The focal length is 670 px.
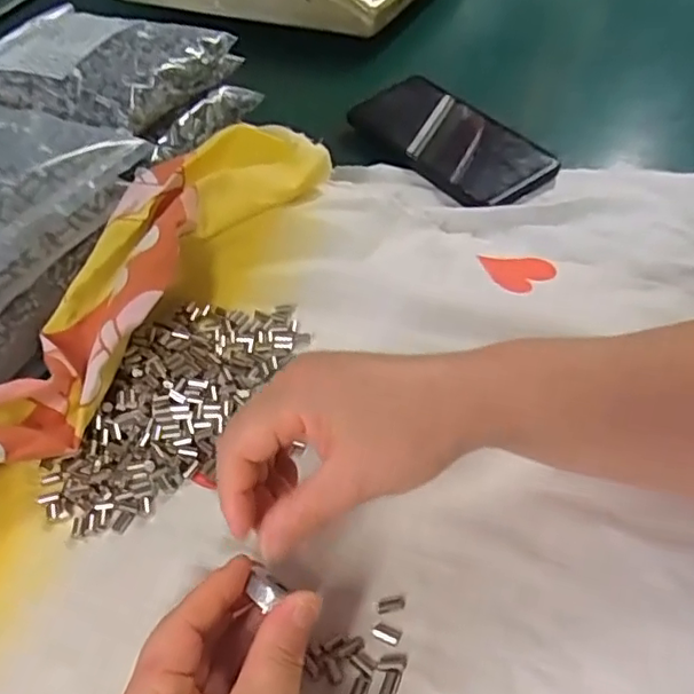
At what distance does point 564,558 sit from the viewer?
12.26 inches

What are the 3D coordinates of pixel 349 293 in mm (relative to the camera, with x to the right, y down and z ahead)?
(1, -33, 424)

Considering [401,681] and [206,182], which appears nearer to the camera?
[401,681]

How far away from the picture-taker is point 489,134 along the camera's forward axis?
53.3 centimetres

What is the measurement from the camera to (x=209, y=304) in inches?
16.93

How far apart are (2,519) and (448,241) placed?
0.324 metres

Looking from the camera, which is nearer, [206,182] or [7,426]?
[7,426]

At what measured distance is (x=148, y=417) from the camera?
1.189 ft

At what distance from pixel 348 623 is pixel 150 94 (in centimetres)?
35.8

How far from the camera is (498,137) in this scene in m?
0.531

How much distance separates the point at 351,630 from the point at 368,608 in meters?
0.013

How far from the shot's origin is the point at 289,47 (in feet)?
2.216

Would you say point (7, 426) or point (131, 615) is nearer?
point (131, 615)

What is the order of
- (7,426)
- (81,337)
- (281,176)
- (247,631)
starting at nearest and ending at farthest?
(247,631), (7,426), (81,337), (281,176)

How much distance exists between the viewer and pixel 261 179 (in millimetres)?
436

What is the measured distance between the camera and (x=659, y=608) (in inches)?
11.62

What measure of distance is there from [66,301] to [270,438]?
7.57 inches

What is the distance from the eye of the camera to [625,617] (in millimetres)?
293

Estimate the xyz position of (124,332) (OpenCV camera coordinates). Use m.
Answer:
(-0.124, -0.008, 0.359)

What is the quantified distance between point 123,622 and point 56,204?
0.232 m

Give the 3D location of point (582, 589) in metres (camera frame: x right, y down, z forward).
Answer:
(0.104, 0.108, 0.301)

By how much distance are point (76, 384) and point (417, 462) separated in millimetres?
208

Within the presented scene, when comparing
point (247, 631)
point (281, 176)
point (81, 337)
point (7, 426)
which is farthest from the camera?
point (281, 176)
